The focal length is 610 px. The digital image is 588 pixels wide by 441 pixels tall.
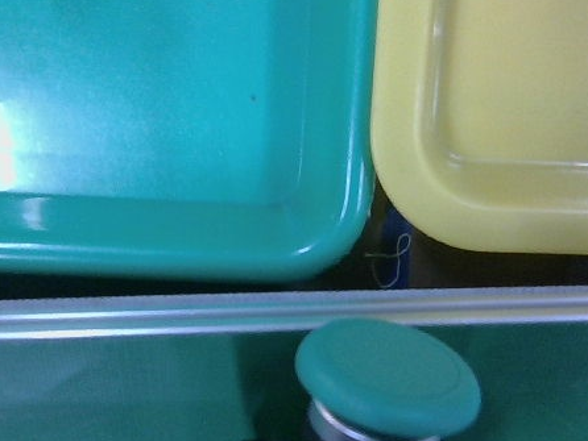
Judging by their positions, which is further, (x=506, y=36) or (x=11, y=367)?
(x=506, y=36)

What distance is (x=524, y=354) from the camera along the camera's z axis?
15.0cm

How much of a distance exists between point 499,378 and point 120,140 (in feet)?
0.452

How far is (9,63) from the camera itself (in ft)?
0.654

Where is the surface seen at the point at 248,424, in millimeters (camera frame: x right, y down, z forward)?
(-11, 52, 152)

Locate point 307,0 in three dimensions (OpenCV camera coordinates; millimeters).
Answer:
(4, -69, 196)

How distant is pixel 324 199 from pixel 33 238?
91mm

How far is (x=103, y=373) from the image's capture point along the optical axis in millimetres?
148

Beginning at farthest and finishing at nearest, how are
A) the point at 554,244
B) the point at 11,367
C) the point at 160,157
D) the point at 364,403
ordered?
the point at 160,157 → the point at 554,244 → the point at 11,367 → the point at 364,403

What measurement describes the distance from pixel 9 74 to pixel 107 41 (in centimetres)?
3.3

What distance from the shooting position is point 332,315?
0.506 ft

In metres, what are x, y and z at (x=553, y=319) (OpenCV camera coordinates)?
(0.063, 0.024, 0.148)

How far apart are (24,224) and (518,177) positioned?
15.9 centimetres

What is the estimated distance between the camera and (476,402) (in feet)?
0.404

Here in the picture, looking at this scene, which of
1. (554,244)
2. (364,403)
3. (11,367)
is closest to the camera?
(364,403)

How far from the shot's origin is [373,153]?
179mm

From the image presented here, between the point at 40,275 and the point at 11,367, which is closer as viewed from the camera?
the point at 11,367

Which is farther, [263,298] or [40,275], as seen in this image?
[40,275]

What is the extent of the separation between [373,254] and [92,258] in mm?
93

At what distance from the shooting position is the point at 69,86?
0.660 ft

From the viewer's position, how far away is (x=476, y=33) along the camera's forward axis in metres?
0.199

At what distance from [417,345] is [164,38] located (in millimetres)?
127

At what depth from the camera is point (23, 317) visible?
0.157 m
